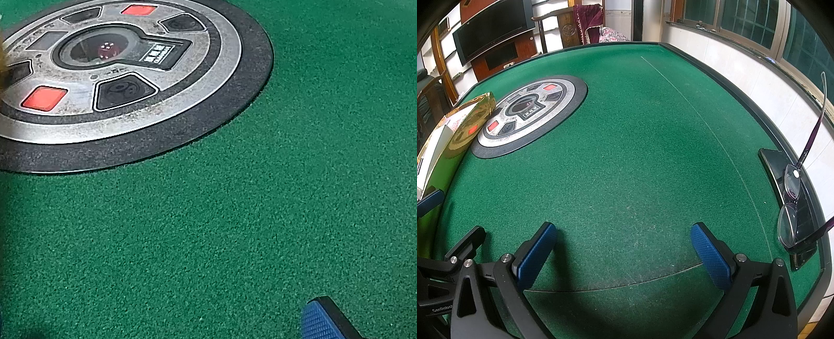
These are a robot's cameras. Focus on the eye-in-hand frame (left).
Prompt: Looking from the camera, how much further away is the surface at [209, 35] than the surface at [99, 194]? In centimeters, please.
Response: Close to 9 centimetres.

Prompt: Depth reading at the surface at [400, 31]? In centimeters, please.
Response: It's roughly 28 centimetres from the lens.

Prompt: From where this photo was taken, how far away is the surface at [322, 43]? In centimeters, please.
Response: Close to 25 centimetres.

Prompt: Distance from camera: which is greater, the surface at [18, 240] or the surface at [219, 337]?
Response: The surface at [18, 240] is deeper.

